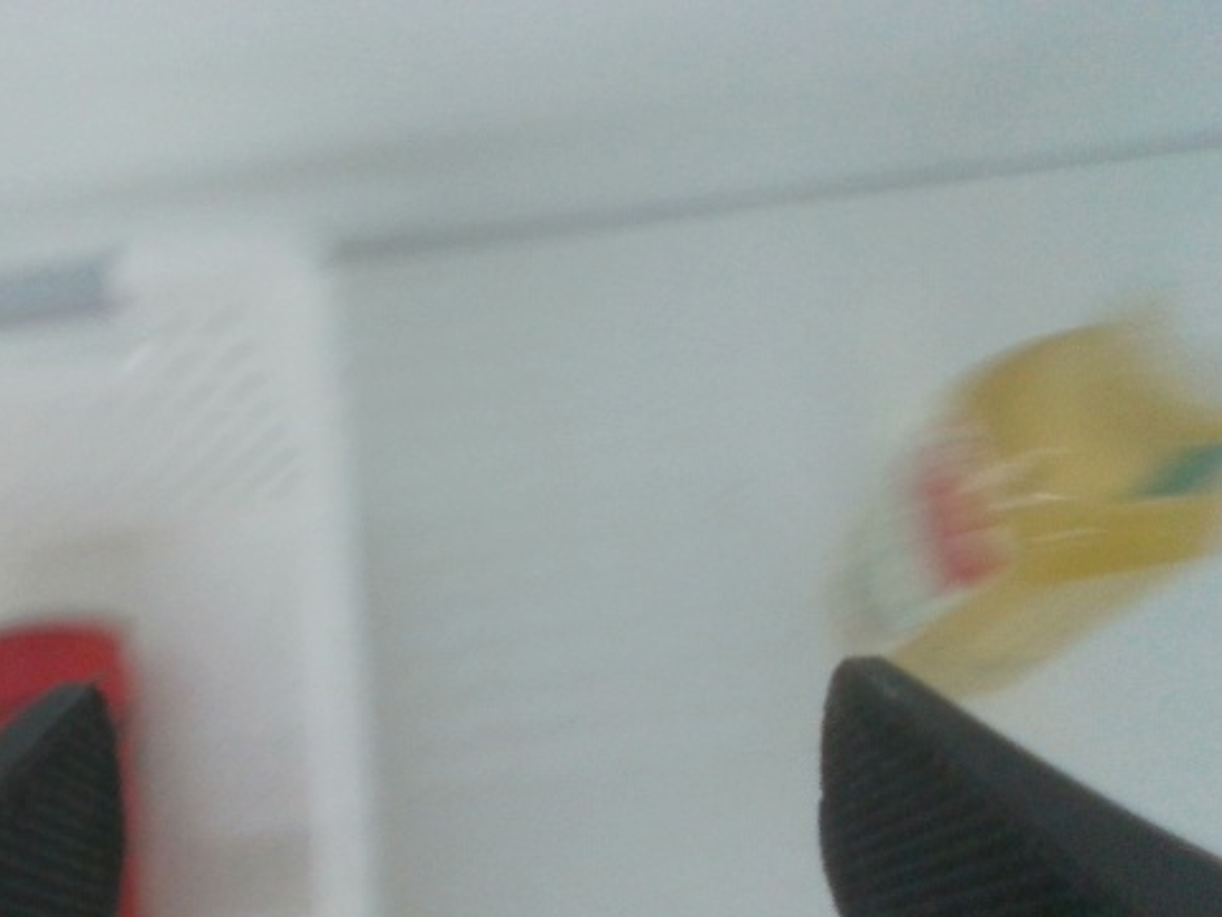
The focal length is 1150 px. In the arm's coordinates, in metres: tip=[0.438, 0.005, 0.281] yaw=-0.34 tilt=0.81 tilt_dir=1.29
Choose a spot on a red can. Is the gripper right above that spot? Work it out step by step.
Red can: at (42, 653)
Where the gripper would land: (529, 900)
Error right in the image ~ -0.151 m
Error up in the image ~ 0.078 m
Image right, in the arm's axes = (cos(yaw), sin(yaw)) = (cos(-0.34), sin(-0.34)) = (0.943, -0.333)
Image up, in the arm's axes = (-sin(yaw), cos(yaw)) = (0.333, 0.943)
Move = error right * image right + error up * image up = -0.151 * (0.943, -0.333) + 0.078 * (0.333, 0.943) = (-0.116, 0.124) m
New position = tip + move = (0.438, 0.005) + (-0.116, 0.124) = (0.322, 0.129) m
Length of the move = sqrt((-0.116)**2 + 0.124**2) = 0.170 m
Lined up (within 0.02 m)? 0.170 >= 0.02, so no
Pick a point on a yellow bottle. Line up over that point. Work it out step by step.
Yellow bottle: at (963, 556)
Where the gripper would land: (529, 900)
Error right in the image ~ 0.118 m
Error up in the image ~ 0.071 m
Image right, in the arm's axes = (cos(yaw), sin(yaw)) = (cos(-0.34), sin(-0.34)) = (0.943, -0.333)
Image up, in the arm's axes = (-sin(yaw), cos(yaw)) = (0.333, 0.943)
Move = error right * image right + error up * image up = 0.118 * (0.943, -0.333) + 0.071 * (0.333, 0.943) = (0.135, 0.028) m
New position = tip + move = (0.438, 0.005) + (0.135, 0.028) = (0.573, 0.033) m
Length of the move = sqrt(0.135**2 + 0.028**2) = 0.138 m
Lined up before moving (within 0.02 m)? 0.138 >= 0.02, so no
